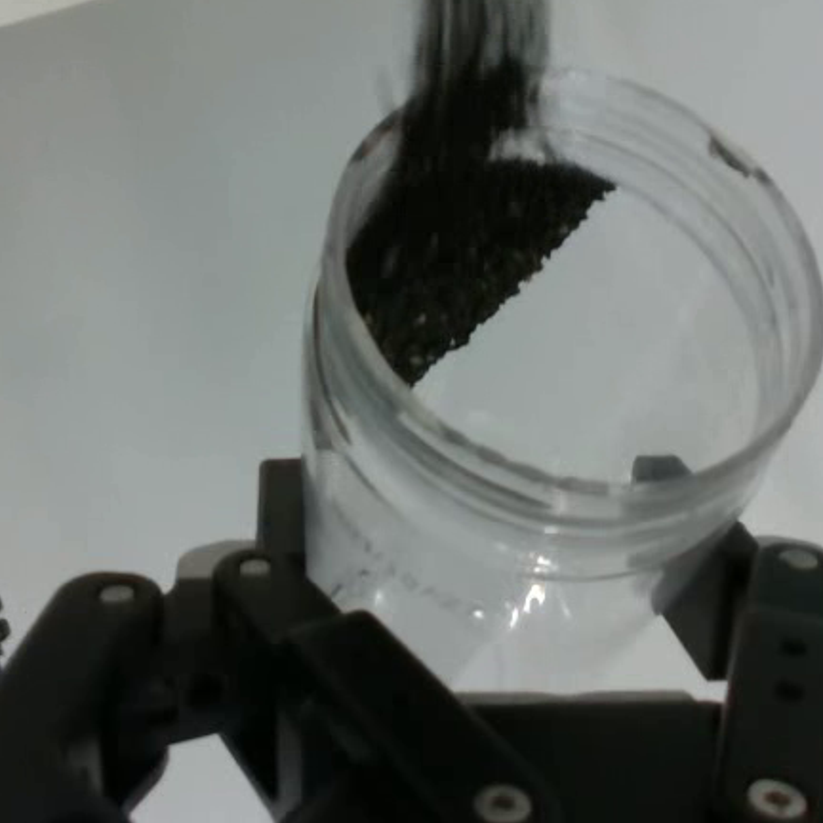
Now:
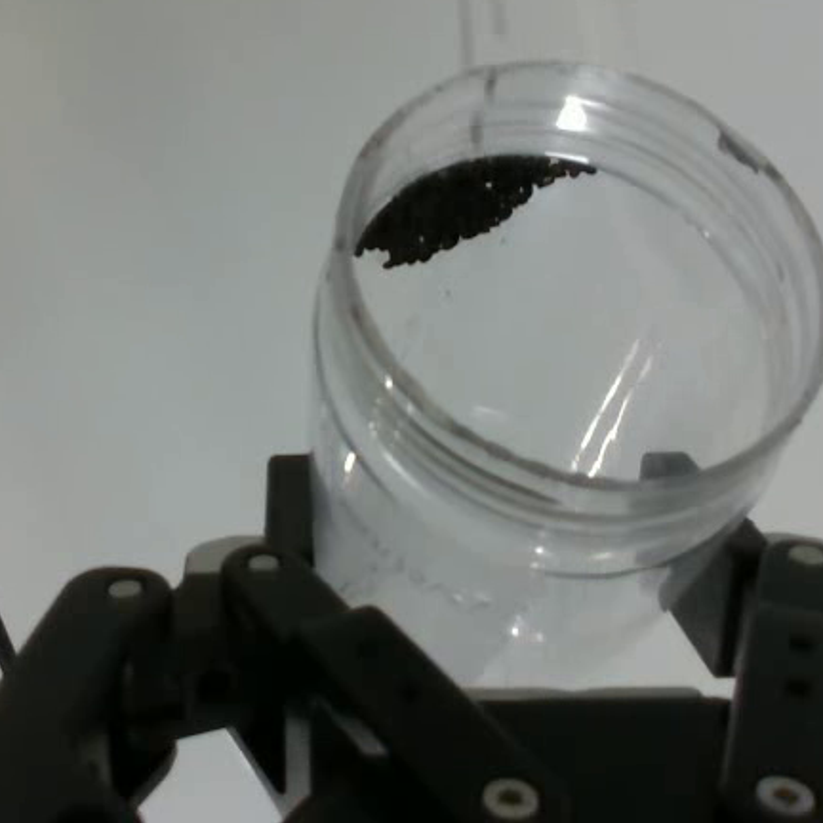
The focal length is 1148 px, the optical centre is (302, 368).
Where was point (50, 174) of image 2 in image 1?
[140, 418]
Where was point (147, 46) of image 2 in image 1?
[235, 299]
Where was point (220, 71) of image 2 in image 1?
[303, 321]
